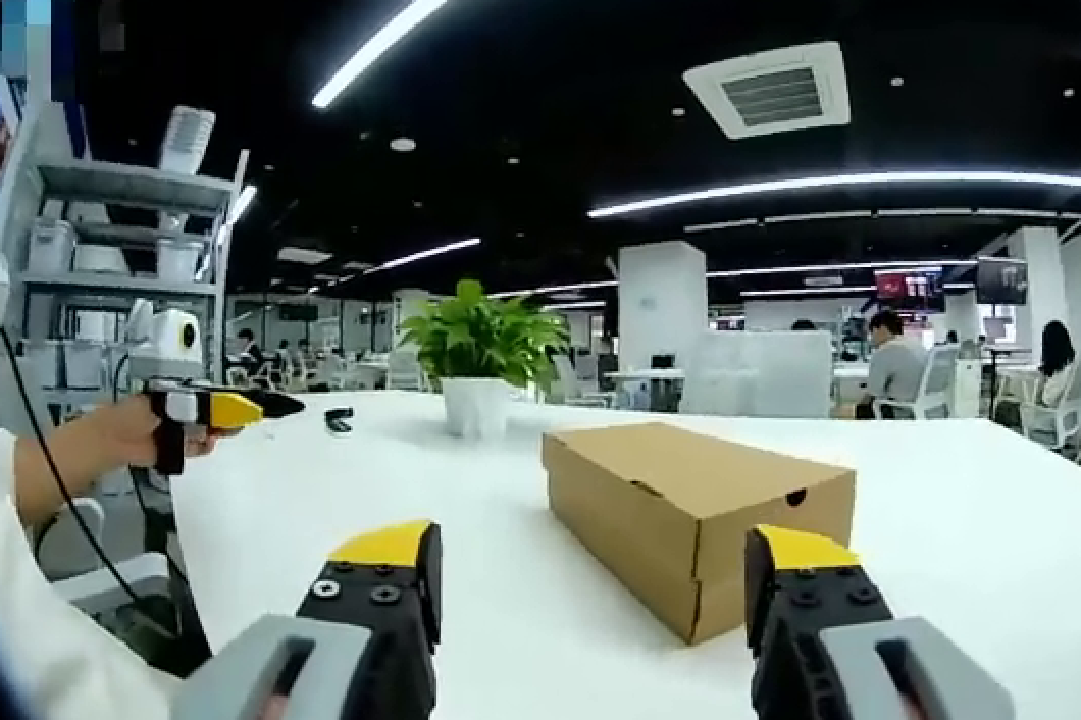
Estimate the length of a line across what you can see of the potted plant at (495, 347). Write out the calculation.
Real size ~ 27.4 cm
Edge pixels: (441, 386), (544, 312)
Apparent size = sqrt((544 - 441)**2 + (386 - 312)**2) = 127 px
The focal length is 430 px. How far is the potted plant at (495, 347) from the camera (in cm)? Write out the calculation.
Distance from the camera = focal length * real size / apparent size = 430 * 27.4 / 127 = 92.8 cm
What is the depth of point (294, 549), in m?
0.298
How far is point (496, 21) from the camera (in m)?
1.883
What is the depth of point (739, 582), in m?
0.220
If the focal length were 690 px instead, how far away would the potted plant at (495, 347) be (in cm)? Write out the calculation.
Distance from the camera = focal length * real size / apparent size = 690 * 27.4 / 127 = 148.9 cm
